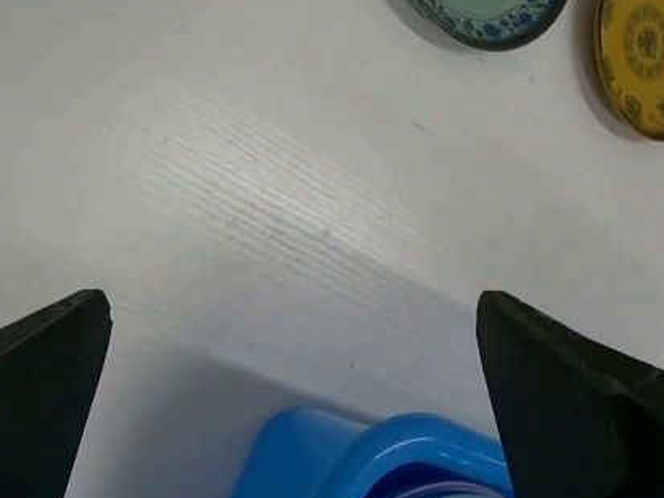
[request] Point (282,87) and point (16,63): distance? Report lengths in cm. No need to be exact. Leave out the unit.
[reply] 13
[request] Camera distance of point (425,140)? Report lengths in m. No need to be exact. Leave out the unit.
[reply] 0.38
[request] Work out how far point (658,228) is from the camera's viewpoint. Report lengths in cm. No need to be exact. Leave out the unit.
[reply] 49
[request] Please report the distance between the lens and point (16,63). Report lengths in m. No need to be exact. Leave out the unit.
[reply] 0.27
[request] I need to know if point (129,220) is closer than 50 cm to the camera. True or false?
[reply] True
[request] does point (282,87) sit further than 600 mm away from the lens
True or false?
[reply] False
